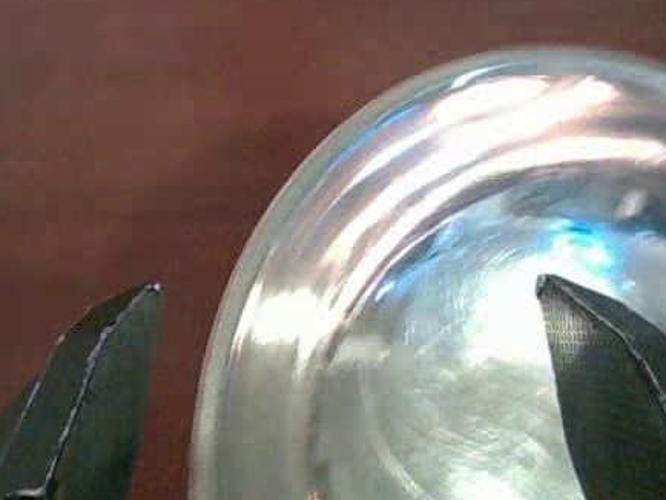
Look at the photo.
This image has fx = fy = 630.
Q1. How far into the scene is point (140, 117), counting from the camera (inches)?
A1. 6.8in

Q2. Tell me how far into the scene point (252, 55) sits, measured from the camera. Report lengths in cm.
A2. 18.6cm

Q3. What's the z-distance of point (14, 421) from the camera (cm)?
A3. 6.7cm

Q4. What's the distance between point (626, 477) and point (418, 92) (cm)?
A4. 9.3cm

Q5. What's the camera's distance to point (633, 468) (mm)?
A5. 81mm

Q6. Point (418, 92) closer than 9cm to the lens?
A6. no

